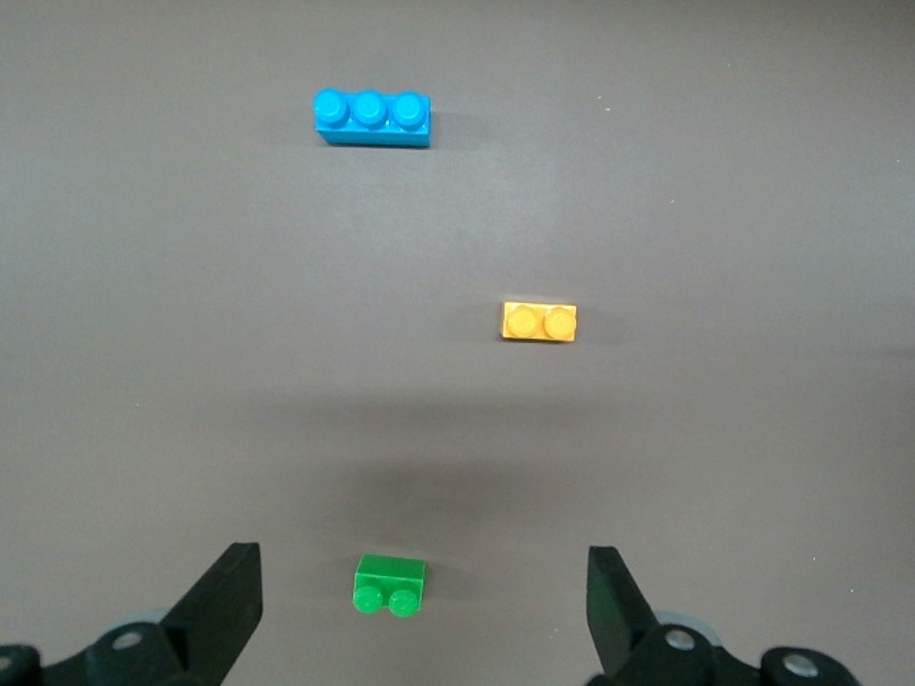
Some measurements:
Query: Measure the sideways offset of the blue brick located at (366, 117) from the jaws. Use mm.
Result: Approximately 68 mm to the left.
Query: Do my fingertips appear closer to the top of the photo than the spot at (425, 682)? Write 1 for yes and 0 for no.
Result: 1.
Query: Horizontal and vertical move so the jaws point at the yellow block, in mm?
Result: 64 mm to the right and 59 mm up, roughly.
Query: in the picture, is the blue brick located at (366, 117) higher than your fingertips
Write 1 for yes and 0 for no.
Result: 1.
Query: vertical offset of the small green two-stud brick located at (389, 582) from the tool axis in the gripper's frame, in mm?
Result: Just 178 mm down.
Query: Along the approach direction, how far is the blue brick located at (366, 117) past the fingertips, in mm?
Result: Roughly 306 mm.
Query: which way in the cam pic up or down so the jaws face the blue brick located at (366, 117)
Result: Up.
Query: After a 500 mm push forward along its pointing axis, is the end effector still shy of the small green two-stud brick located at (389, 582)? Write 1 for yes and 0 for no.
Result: 0
